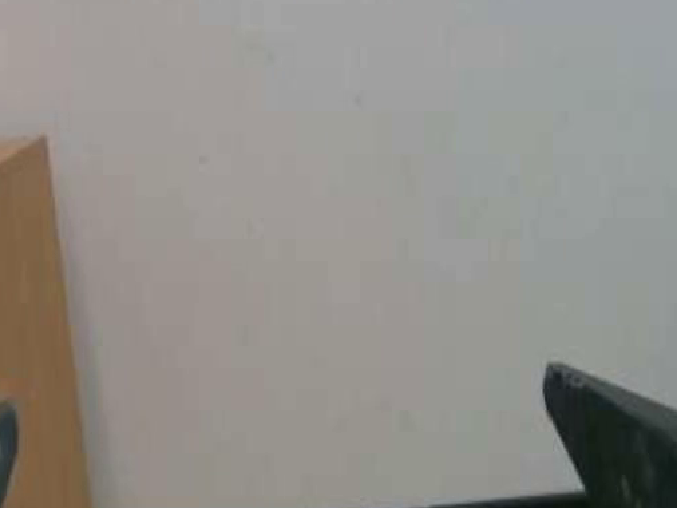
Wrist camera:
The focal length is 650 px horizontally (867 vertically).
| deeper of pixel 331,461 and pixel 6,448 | pixel 331,461 |
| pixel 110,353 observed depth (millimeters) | 760 |
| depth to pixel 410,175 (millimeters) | 798 |
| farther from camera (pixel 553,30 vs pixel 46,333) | pixel 553,30 |
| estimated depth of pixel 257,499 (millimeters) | 841 |
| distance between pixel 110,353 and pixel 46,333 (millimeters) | 157 |
